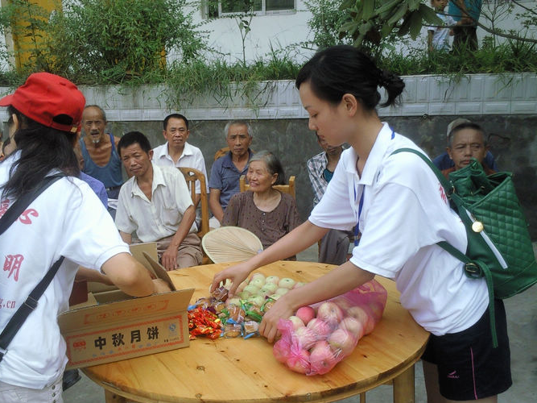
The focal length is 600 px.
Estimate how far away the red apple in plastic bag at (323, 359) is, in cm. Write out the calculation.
Edges: (323, 340), (323, 374)
Actual size ≈ 8.8 cm
Size in the image = 374 - 340 = 34 px
Distance from the camera = focal length · actual size / size in the image = 600 · 8.8 / 34 = 155.3 cm
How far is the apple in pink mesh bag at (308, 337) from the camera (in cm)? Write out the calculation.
Edges: (297, 329), (313, 346)
Actual size ≈ 6.0 cm
Size in the image = √((313 - 297)² + (346 - 329)²) = 23 px
Distance from the camera = focal length · actual size / size in the image = 600 · 6.0 / 23 = 156.5 cm
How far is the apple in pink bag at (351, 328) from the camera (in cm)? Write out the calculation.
Edges: (342, 319), (363, 335)
Actual size ≈ 7.3 cm
Size in the image = √((363 - 342)² + (335 - 319)²) = 26 px
Distance from the camera = focal length · actual size / size in the image = 600 · 7.3 / 26 = 168.5 cm
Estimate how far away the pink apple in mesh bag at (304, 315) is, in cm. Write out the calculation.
Edges: (300, 319), (313, 308)
Actual size ≈ 4.9 cm
Size in the image = √((313 - 300)² + (319 - 308)²) = 17 px
Distance from the camera = focal length · actual size / size in the image = 600 · 4.9 / 17 = 172.9 cm
